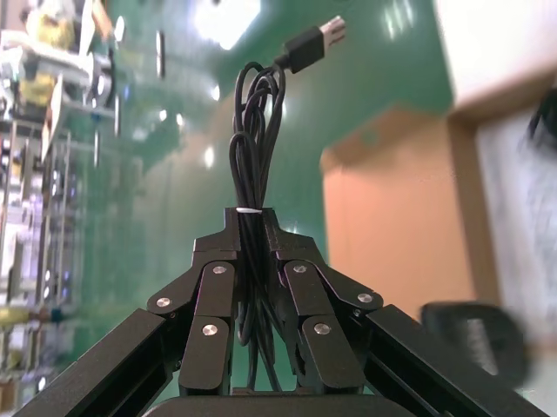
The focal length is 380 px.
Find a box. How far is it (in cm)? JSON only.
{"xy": [409, 239], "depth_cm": 43.2}
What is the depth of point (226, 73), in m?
2.21
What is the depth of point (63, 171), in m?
5.13
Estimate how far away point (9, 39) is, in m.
3.47
